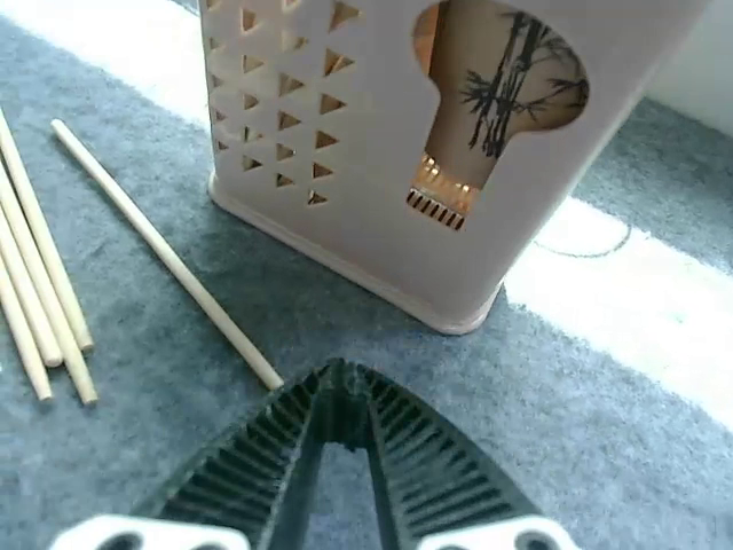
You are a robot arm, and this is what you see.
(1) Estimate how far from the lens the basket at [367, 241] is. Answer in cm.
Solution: The camera is 20.9 cm from the basket at [367, 241].
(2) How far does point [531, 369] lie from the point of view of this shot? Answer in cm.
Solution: It's 22.2 cm away.
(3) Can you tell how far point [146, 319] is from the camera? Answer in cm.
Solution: Looks like 19.5 cm.
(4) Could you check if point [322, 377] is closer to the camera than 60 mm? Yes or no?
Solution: No
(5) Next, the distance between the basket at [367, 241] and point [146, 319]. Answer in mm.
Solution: Close to 89 mm.
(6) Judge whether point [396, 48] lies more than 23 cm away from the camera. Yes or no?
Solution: No
